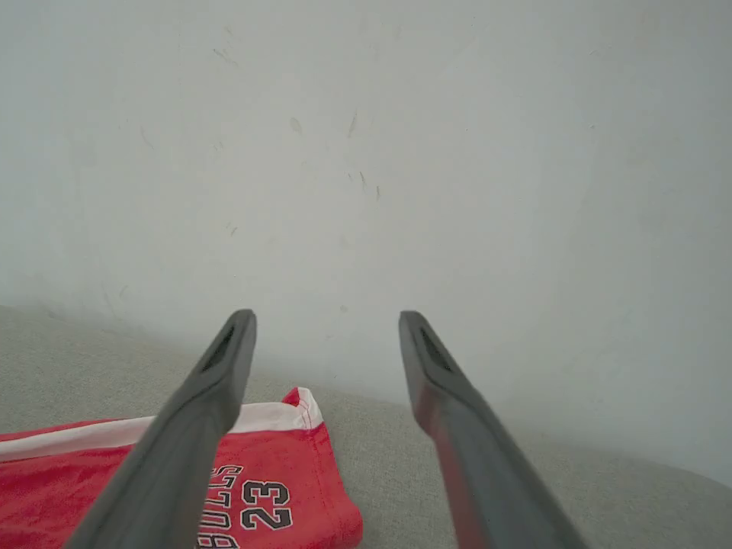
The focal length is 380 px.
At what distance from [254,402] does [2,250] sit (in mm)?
573

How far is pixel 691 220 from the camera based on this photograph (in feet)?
1.231

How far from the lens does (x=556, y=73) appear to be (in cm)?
35.0

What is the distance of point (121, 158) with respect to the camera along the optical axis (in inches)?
18.19

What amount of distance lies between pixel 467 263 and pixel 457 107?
162 millimetres

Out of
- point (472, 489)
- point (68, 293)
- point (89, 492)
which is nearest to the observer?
point (472, 489)

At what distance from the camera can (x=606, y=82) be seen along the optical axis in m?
0.346

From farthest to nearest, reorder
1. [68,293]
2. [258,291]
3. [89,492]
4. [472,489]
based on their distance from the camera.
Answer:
1. [68,293]
2. [258,291]
3. [89,492]
4. [472,489]

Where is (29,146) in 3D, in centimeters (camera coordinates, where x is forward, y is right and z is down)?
(48.2, -48.2, -18.4)

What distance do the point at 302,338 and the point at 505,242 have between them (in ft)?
0.933

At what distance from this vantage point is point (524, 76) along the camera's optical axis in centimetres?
35.5

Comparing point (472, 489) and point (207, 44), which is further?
point (207, 44)

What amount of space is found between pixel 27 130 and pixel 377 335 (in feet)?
1.861

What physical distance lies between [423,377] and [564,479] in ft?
1.119

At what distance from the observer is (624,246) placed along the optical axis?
0.396 metres

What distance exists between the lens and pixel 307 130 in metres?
0.407

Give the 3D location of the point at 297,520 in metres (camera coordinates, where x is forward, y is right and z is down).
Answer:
(0.240, -0.044, 0.160)

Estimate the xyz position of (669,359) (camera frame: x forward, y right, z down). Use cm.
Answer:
(43.3, 32.8, 9.3)

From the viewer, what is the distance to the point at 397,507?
0.920 feet

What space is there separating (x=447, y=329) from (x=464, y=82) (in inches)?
10.63

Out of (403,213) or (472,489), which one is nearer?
(472,489)

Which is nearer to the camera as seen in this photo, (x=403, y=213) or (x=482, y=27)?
(x=482, y=27)

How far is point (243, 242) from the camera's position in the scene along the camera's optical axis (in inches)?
18.71
